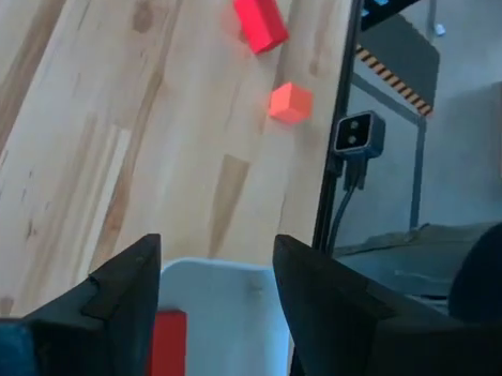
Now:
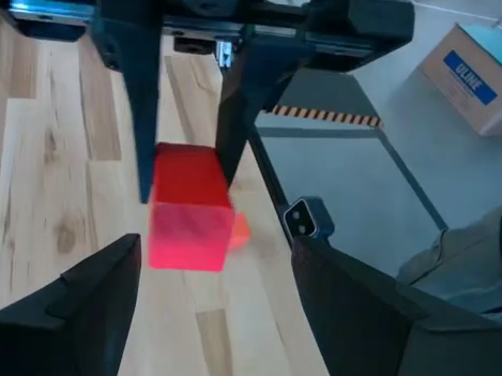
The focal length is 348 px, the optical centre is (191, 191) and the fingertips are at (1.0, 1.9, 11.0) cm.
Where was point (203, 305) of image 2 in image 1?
[234, 152]
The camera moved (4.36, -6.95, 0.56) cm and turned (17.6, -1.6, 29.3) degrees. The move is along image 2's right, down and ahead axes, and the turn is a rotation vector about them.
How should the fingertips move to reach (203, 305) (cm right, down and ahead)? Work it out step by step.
In image 1: (234, 152)
Lens distortion: small
Corrected for the turn = (234, 152) rotated by (-17.6, 1.6, -29.3) degrees = (246, 236)
Shift in y = 236 - 305 = -69 px
Pixels from centre = 236 - 191 = 45 px
Depth = (focal length * move down - pixels from centre * move ahead) / shift = (348 * (-6.95) - 45 * 0.56) / (-69) = (-2418.6 - 25.2) / (-69) = -2443.8 / (-69) = 35.4 cm
Right of the camera = (x - centre x) * depth / focal length = (203 - 191) * 35.4 / 348 = 1.2 cm
Down from the camera = (y - centre y) * depth / focal length = (305 - 191) * 35.4 / 348 = 11.6 cm
From the fingertips = (right, down, depth) - fingertips = (1.2, 11.6, 35.4) - (1.0, 1.9, 11.0) = (0.2, 9.7, 24.4) cm
Would the fingertips close on that exact spot? no
